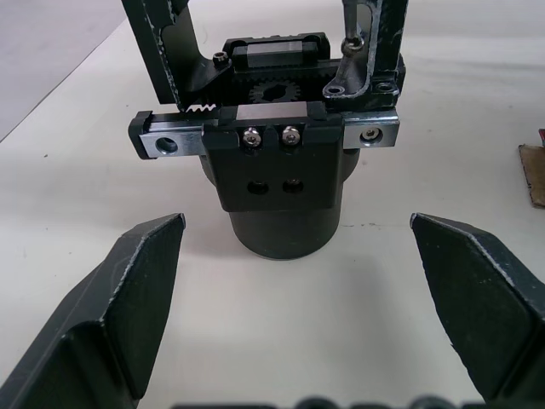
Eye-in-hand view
Query: Is the spot at (257,273) nearer to the camera than the spot at (278,169), or the other way round?
Result: spot at (278,169)
Query: If I drew a straight line from the spot at (136,228) to the spot at (257,273), how long would it be? (in cm) Just the number.
Result: 5.8
Query: Where along the depth axis is the spot at (136,228), counting from the camera? (in cm) Just the number.
Result: 8.2
Query: Tell me the distance from the viewpoint to the spot at (337,224). (in cm) Just the number.
Result: 13.3
Query: Looking at this photo, what's the depth of the spot at (484,321)? (in cm) Just the number.
Result: 6.9
Query: At what distance from the camera does the spot at (388,25) appear? (in cm) Just the number.
Result: 7.4
